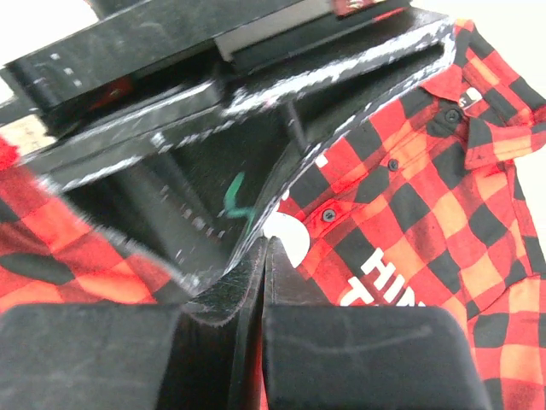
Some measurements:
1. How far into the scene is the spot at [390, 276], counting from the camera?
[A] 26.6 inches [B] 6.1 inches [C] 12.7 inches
[C]
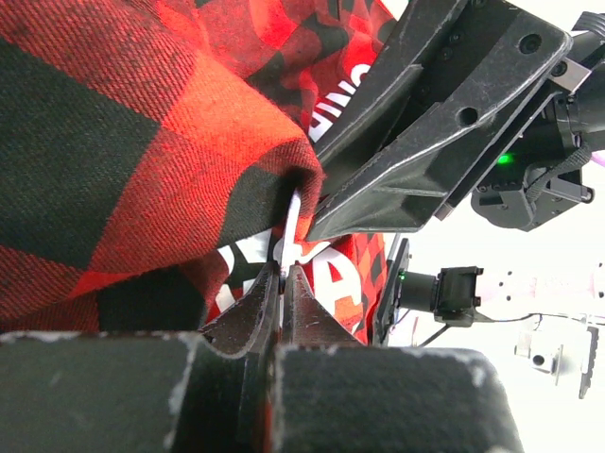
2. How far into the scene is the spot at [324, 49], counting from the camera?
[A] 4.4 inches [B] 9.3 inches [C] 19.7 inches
[B]
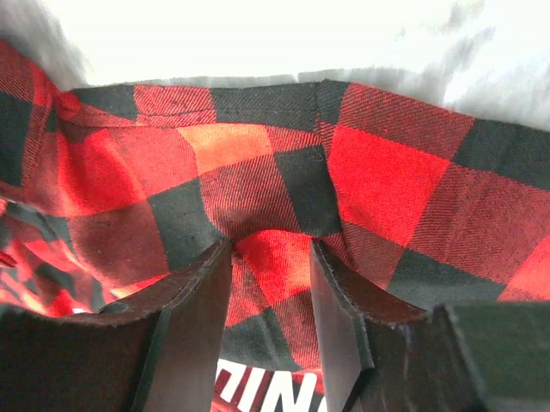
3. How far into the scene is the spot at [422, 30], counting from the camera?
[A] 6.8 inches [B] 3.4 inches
[B]
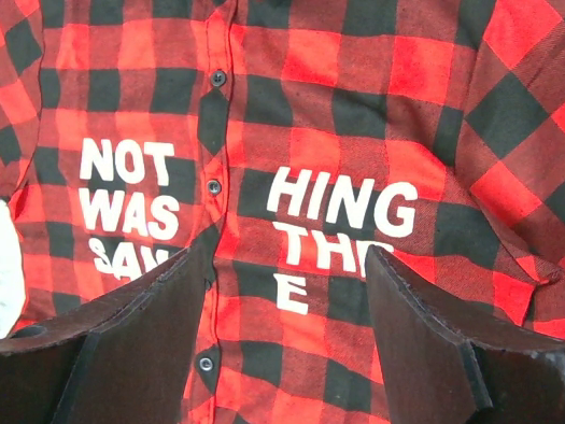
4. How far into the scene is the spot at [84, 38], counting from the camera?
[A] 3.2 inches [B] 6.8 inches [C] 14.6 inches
[C]
